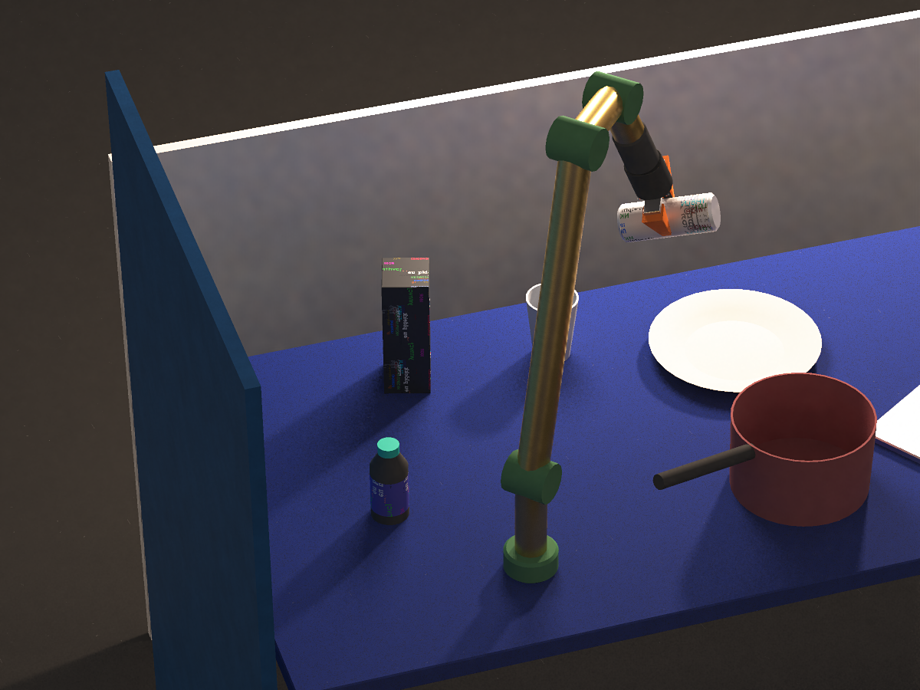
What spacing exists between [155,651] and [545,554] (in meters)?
0.918

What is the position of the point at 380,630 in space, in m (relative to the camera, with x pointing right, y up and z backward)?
(-0.105, -0.376, -4.411)

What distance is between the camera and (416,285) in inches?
185.51

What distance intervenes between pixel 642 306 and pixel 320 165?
52.6cm

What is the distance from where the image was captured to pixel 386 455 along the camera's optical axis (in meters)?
4.527

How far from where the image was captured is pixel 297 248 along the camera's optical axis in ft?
16.713

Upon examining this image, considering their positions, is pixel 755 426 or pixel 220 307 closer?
pixel 220 307

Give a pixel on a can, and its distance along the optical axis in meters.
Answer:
(678, 216), 4.546 meters

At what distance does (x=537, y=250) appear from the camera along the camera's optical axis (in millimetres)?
5240

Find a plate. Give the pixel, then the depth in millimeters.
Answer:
(733, 338), 4916 millimeters

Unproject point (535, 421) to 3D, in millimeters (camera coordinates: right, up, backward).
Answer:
(98, -99, -4361)

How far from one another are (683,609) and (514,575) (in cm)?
23.1

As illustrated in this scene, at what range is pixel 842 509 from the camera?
4577 mm

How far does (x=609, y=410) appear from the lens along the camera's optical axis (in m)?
4.786

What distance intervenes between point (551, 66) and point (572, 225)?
2648 millimetres

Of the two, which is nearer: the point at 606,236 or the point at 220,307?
the point at 220,307

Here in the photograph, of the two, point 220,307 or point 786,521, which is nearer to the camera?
point 220,307

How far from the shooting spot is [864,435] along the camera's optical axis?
15.237ft

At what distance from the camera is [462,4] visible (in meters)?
7.061
